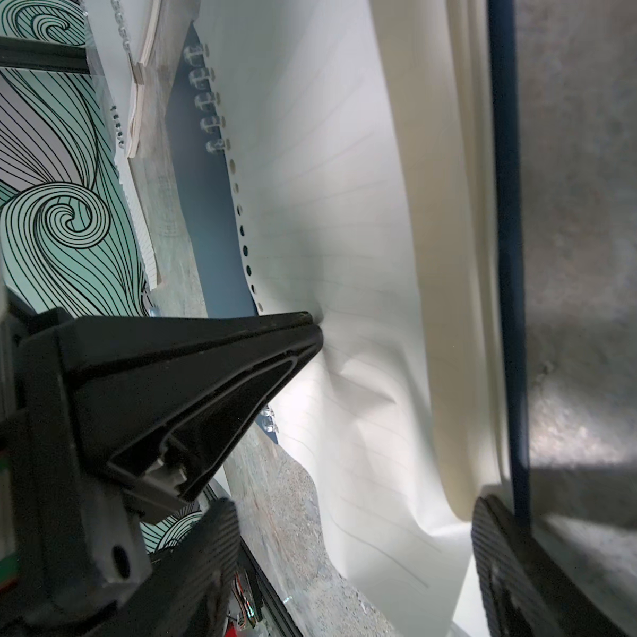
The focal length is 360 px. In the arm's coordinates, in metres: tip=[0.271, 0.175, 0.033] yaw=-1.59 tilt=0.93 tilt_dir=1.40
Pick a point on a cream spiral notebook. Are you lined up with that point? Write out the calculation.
Cream spiral notebook: at (352, 107)
Where the gripper would land, going straight down: (432, 463)
Gap right in the picture ≈ -0.024 m
Gap up in the picture ≈ 0.096 m
Picture right, in the arm's axes = (cos(yaw), sin(yaw)) = (cos(-1.59), sin(-1.59)) = (-0.019, -1.000)
Picture up, in the arm's axes = (-sin(yaw), cos(yaw)) = (1.000, -0.019)
Move = gap right * picture right + gap up * picture up = -0.024 * (-0.019, -1.000) + 0.096 * (1.000, -0.019) = (0.096, 0.022) m
Target = tip + move = (0.271, 0.175) + (0.096, 0.022) = (0.367, 0.197) m
Distance to move = sqrt(0.096^2 + 0.022^2) = 0.098 m
Lined up (within 0.02 m)? 0.098 >= 0.02, so no
